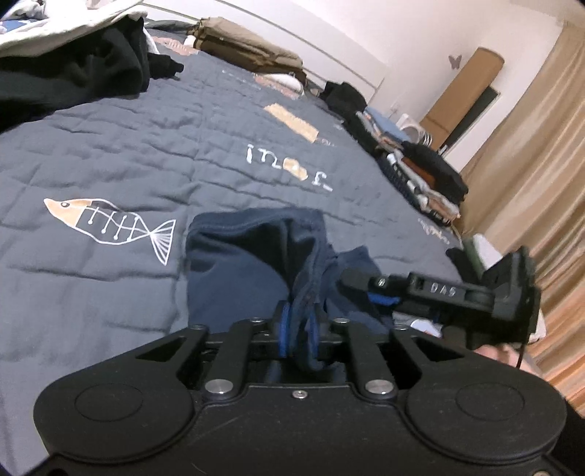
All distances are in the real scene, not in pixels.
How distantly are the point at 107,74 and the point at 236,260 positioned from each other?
0.383 meters

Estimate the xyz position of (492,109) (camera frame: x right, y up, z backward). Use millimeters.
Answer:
(1412, 961, -1464)

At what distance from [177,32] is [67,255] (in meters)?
1.470

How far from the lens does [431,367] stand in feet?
0.208

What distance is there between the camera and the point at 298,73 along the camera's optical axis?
1344 millimetres

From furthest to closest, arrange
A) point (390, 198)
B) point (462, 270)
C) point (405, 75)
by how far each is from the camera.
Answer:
point (405, 75)
point (390, 198)
point (462, 270)

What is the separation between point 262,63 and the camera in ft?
3.775

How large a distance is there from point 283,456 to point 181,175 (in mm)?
324

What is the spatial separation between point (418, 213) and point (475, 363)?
878mm

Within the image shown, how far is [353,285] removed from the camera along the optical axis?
24.1cm

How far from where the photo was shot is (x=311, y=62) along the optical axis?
1.452 metres

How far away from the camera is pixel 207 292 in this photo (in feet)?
0.640

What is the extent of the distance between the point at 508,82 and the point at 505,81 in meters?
0.042

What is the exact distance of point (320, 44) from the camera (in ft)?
4.531

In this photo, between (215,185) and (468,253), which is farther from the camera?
(468,253)

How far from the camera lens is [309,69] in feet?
4.855

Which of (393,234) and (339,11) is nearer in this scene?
(393,234)

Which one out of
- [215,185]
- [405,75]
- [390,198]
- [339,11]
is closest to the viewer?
[215,185]

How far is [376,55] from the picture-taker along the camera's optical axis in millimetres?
1527

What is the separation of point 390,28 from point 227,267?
2007 millimetres

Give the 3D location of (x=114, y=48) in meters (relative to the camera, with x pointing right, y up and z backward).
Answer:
(-0.292, 0.302, -0.272)

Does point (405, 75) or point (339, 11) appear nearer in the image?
point (339, 11)

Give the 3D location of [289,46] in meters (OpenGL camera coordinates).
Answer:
(-0.061, 1.165, -1.346)
